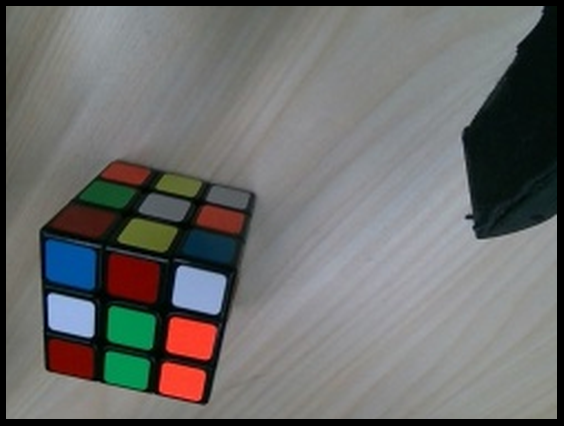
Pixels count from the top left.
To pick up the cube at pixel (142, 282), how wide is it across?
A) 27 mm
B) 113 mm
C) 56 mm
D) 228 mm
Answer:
C)
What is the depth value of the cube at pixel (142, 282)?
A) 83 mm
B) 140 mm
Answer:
B)
